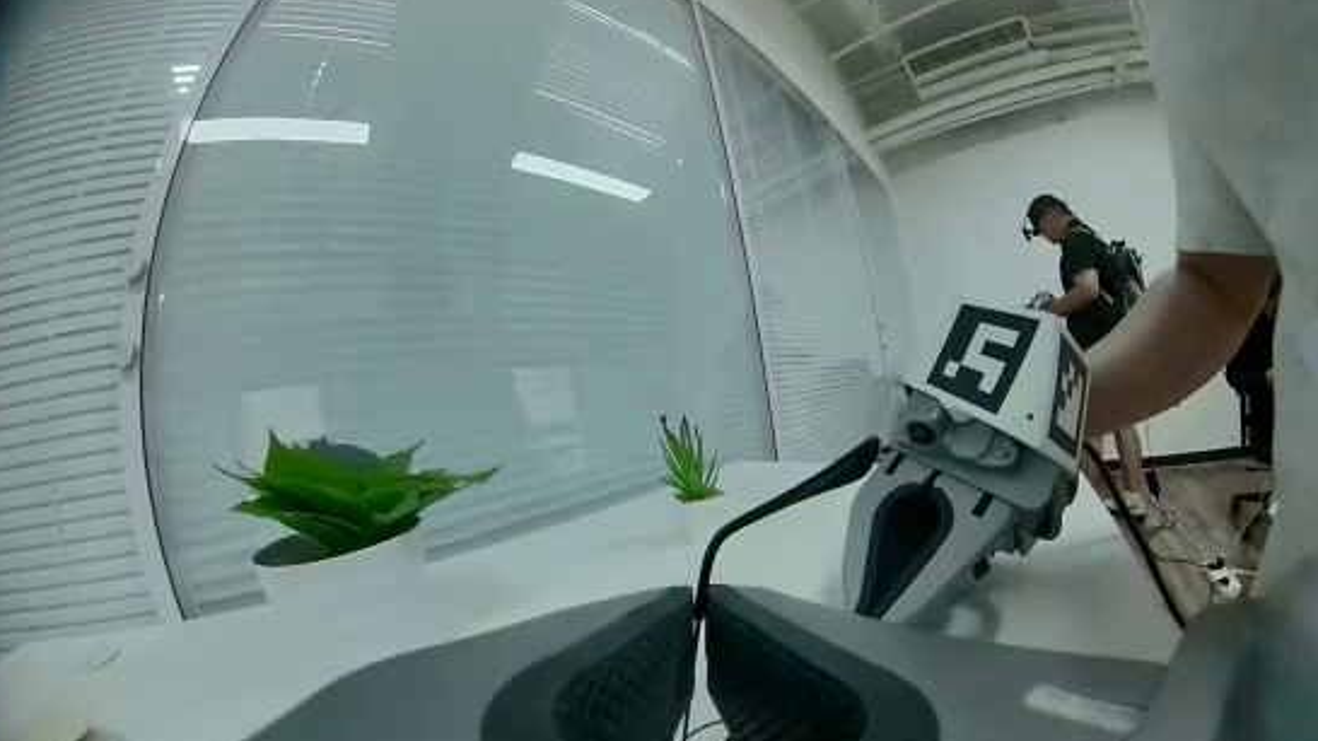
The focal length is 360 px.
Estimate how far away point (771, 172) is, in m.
1.076
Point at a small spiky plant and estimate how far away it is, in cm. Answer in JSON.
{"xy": [691, 454], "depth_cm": 37.1}
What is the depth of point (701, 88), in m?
0.852
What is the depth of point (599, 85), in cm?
60.5
